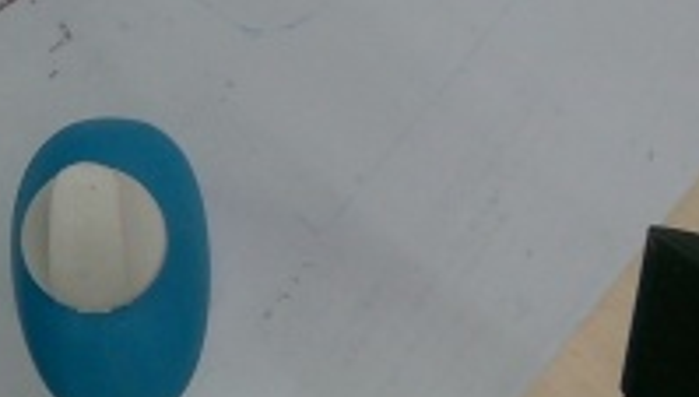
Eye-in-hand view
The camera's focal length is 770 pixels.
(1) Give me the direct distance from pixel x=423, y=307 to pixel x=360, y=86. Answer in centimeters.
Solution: Estimated: 11.2 centimeters.
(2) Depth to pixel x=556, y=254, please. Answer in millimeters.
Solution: It's roughly 390 millimeters from the lens.
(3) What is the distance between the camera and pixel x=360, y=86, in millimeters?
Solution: Around 381 millimeters.
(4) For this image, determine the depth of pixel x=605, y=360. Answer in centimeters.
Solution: About 40.2 centimeters.
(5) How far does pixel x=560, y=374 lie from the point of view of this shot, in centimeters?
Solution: Around 39.6 centimeters.
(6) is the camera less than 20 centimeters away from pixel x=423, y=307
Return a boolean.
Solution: False
